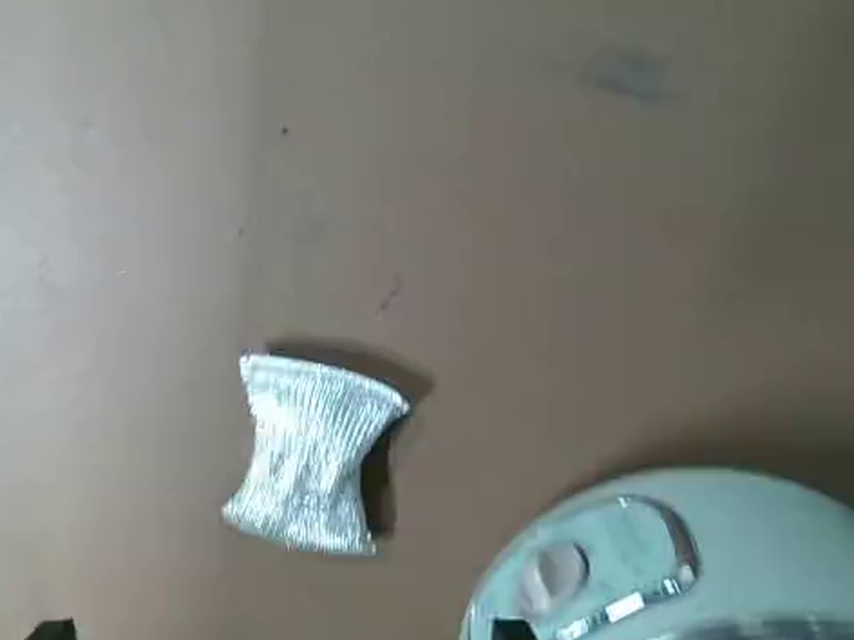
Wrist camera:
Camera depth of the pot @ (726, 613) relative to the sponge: closer.
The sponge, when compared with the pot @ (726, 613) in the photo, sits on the left.
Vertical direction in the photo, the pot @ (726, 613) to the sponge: up.
